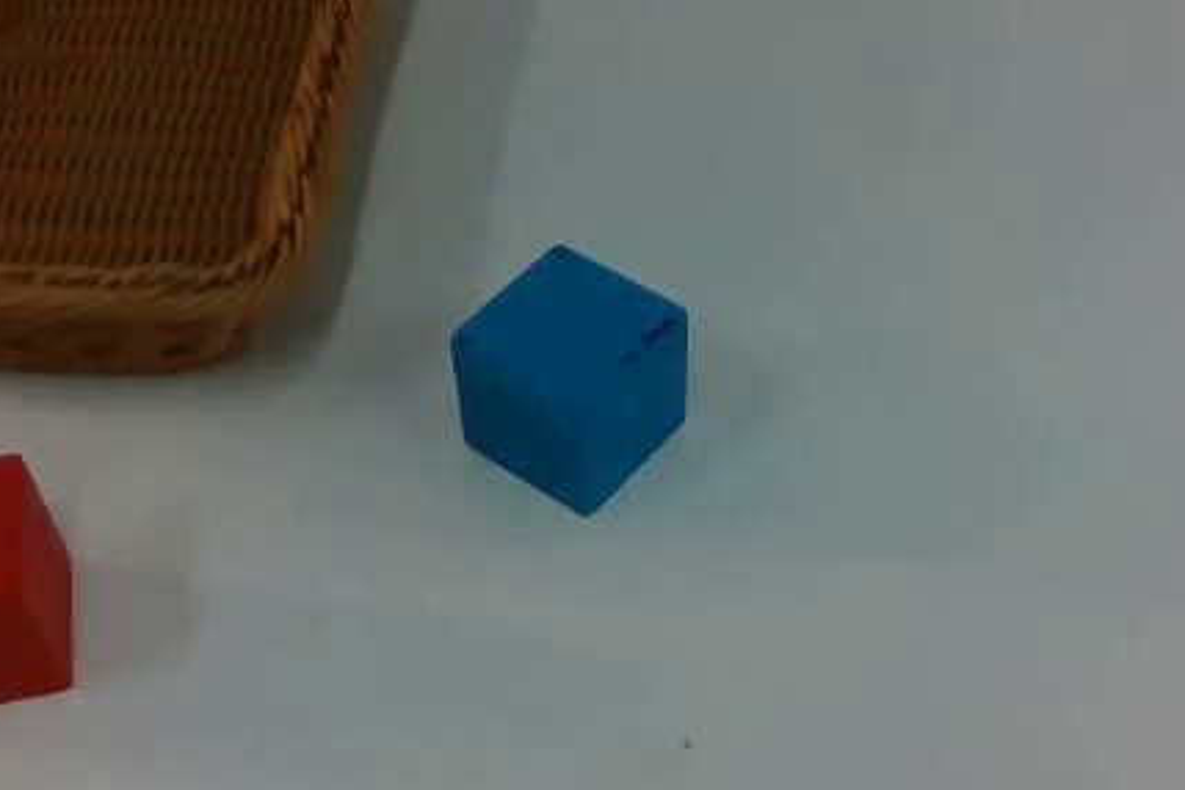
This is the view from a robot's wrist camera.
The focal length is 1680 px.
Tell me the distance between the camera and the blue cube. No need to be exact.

0.47 m.

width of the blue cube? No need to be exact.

0.07 m.

